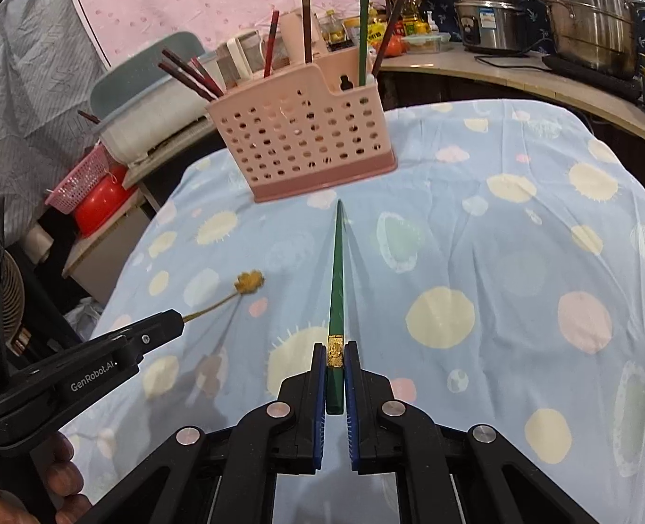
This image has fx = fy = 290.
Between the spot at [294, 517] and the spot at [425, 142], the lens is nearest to the spot at [294, 517].
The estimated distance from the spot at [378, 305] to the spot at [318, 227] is 116 millimetres.
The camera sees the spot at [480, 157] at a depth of 289 millimetres.
